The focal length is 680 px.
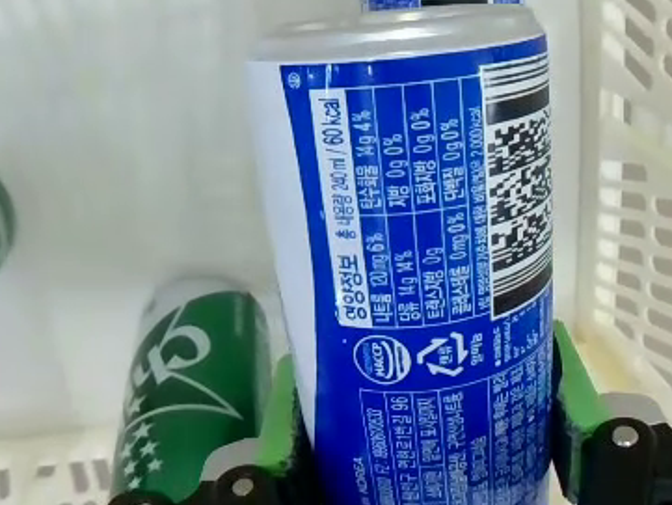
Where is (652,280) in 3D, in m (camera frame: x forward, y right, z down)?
(0.233, 0.117, 0.012)

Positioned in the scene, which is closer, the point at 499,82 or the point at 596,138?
the point at 499,82

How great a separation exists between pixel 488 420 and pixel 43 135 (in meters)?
0.194

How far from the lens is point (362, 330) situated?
108mm

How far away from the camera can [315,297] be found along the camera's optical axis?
110 millimetres

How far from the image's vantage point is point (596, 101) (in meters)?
0.246

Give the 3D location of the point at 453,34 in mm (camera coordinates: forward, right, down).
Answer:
(93, 17, -31)

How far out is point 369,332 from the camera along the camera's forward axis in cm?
10.8

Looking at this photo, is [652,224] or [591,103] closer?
[652,224]

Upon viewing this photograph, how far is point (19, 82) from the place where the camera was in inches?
8.77

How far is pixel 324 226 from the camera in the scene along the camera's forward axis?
0.104m

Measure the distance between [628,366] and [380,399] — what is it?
191 mm

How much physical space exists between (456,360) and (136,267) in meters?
0.183

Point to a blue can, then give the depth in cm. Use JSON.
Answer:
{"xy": [412, 351], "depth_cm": 10.8}

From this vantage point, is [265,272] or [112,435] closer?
[265,272]

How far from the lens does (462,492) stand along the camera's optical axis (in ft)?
0.385

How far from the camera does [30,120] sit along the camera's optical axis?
0.229 metres

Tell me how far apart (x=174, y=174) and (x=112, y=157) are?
0.079ft
